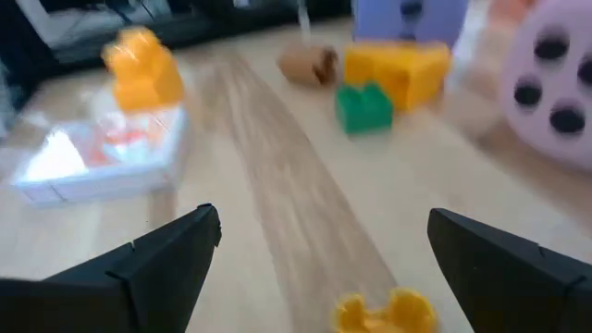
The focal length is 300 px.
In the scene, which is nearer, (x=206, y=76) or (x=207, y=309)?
(x=207, y=309)

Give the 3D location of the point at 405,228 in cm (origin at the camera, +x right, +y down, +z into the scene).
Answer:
(5.3, 2.9, 14.5)

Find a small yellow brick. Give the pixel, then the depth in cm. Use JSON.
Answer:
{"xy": [388, 311], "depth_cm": 10.4}

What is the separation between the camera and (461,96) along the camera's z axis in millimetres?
223

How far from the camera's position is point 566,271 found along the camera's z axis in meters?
0.062

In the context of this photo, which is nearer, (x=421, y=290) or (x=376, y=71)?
(x=421, y=290)

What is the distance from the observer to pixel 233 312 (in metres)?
0.125

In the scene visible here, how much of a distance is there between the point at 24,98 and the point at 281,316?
356 millimetres

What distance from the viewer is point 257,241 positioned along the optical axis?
150 millimetres

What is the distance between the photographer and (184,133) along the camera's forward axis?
0.686 ft

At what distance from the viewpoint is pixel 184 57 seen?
0.347 metres

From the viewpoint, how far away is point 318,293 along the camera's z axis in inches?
4.98

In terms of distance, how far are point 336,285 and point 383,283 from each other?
0.020 metres

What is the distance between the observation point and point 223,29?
36.2cm

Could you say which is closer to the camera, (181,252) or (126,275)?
(126,275)

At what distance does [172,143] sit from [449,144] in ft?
0.563

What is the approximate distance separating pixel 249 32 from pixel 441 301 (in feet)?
1.169

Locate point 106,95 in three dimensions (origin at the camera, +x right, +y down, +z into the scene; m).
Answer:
(-0.187, -0.071, 0.295)
